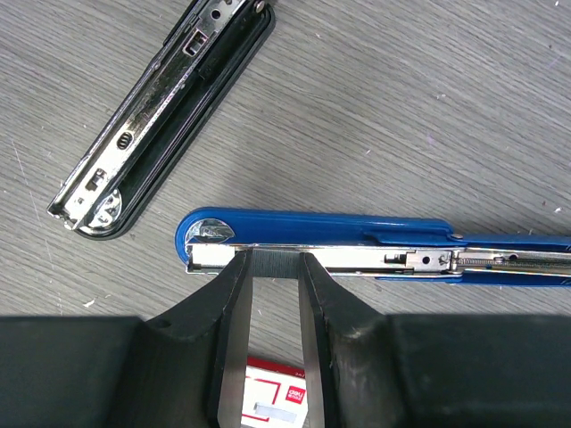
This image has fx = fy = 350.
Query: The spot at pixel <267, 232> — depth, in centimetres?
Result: 19.3
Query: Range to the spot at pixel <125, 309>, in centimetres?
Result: 20.8
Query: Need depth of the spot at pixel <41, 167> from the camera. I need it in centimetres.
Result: 19.4
